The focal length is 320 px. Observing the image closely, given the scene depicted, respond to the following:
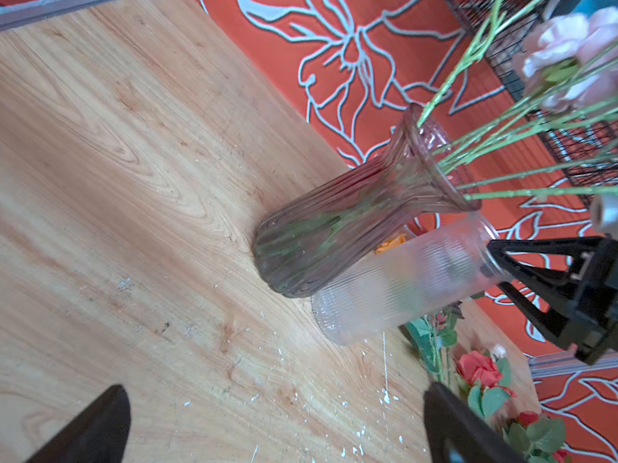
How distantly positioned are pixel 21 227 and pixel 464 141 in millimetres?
362

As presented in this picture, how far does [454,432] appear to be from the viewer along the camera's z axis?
85 mm

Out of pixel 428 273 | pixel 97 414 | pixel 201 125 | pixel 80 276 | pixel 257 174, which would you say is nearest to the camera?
pixel 97 414

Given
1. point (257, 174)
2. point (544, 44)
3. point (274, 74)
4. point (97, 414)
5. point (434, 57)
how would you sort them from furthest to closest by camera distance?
point (274, 74), point (434, 57), point (257, 174), point (544, 44), point (97, 414)

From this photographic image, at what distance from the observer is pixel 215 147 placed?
395 millimetres

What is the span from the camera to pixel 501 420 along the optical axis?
24.82 inches

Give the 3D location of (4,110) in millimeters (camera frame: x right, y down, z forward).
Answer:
(-254, -95, 232)

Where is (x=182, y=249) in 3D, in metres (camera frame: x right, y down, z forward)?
(-0.127, 0.016, 0.302)

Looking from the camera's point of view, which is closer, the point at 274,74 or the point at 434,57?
the point at 434,57

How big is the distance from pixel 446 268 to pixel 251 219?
218 mm

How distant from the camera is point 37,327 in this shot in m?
0.198

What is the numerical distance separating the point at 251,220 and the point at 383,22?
37.4 cm

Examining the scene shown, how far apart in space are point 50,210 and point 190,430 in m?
0.197

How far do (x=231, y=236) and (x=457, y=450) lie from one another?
0.985 feet

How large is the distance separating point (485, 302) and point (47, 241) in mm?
879

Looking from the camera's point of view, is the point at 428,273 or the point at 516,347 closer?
the point at 428,273

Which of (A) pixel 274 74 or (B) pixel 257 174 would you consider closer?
(B) pixel 257 174

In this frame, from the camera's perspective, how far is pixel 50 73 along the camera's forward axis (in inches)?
10.76

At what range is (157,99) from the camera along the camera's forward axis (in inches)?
13.98

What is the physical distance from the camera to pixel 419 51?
1.726 feet

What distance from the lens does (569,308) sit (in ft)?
0.882

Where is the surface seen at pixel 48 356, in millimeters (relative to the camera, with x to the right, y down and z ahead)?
(-177, 79, 197)

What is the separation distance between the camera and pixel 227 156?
1.318 ft
